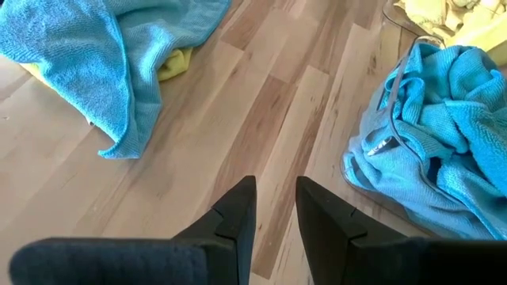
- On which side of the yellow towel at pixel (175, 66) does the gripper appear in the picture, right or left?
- Right
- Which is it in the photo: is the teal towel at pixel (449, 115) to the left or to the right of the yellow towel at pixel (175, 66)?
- Right
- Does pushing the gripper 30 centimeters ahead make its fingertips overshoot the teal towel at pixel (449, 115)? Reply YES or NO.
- YES
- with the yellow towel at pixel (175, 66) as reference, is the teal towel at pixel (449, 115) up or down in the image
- Down
